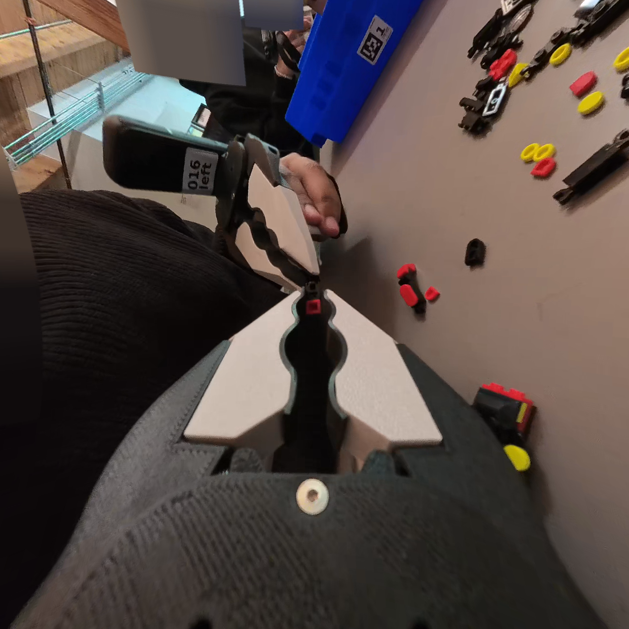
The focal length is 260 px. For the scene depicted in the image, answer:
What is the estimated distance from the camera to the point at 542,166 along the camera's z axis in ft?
0.422

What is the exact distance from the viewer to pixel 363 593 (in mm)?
39

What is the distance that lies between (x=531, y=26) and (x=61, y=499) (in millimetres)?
404

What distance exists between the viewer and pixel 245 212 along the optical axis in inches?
8.69

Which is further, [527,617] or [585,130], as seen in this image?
[585,130]

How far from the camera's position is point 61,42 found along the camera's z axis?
3.072 metres

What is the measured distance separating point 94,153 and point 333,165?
15.215 ft

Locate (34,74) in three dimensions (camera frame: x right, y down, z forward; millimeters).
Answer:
(-3299, -2825, 3107)

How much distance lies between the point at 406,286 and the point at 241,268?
0.230 m

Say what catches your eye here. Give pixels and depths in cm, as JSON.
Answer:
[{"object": "black-red-yellow block", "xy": [504, 411], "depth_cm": 10.2}, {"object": "red stud", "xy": [313, 305], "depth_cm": 13.9}]

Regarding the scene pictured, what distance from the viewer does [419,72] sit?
27.5 centimetres

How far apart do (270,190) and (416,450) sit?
0.170 m

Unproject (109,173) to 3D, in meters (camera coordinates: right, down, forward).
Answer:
(-0.145, -0.100, 0.186)

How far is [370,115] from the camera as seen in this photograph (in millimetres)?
374

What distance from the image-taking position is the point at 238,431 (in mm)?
65

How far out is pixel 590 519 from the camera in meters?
0.084

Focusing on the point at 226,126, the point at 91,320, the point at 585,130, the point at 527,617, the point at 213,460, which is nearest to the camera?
the point at 527,617

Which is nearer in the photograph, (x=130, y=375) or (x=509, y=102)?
(x=509, y=102)
